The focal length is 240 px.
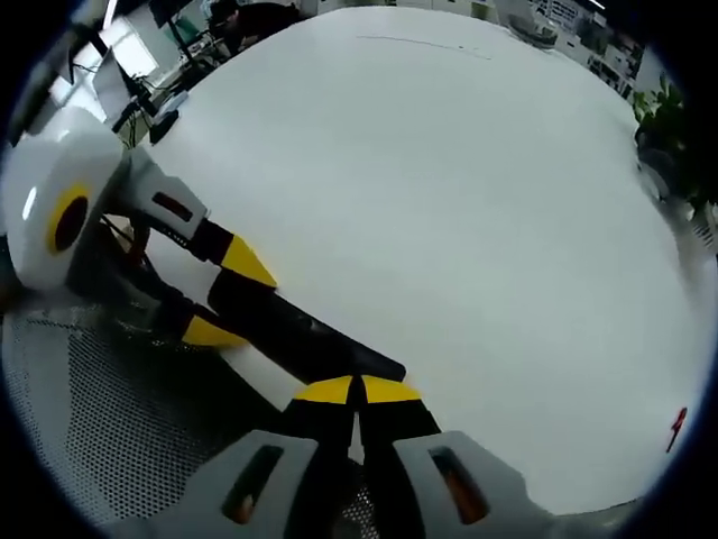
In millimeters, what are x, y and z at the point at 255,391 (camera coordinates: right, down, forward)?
(-71, 85, 140)

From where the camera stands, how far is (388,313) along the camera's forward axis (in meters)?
0.147

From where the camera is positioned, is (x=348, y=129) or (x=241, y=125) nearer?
(x=348, y=129)

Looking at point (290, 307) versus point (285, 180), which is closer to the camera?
point (290, 307)

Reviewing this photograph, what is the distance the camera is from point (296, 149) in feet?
0.684

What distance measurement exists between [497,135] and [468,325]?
0.191 metres

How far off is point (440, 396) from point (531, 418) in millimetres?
75

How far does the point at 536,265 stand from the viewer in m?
0.138

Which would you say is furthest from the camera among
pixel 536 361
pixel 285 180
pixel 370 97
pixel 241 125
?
pixel 241 125

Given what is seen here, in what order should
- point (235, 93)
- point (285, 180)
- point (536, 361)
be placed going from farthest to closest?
point (235, 93)
point (285, 180)
point (536, 361)

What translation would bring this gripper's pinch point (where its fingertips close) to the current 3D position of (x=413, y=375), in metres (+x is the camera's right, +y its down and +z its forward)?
(0.023, 0.009, 0.004)

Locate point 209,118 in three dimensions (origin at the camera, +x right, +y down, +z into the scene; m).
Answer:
(-0.256, -0.263, 0.288)

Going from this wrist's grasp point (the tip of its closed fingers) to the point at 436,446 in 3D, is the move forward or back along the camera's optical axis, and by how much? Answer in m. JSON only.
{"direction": "back", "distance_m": 0.079}

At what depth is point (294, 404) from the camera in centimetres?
7.5

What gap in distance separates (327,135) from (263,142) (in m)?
0.078

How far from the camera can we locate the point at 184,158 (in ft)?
0.844

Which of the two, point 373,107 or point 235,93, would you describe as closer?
point 373,107

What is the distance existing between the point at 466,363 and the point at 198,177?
332 mm

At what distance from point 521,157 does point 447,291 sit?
0.159 m

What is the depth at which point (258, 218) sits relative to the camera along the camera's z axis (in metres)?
0.188

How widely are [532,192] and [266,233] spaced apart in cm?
23.0

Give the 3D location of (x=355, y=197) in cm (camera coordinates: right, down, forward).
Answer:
(-0.1, -5.7, 17.8)

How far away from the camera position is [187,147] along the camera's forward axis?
0.268m

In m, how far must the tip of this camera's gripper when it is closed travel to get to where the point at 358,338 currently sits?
0.023

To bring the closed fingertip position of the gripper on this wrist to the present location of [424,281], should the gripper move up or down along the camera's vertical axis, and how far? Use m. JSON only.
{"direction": "up", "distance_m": 0.048}

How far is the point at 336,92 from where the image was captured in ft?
0.779

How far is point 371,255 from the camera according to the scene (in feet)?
0.527
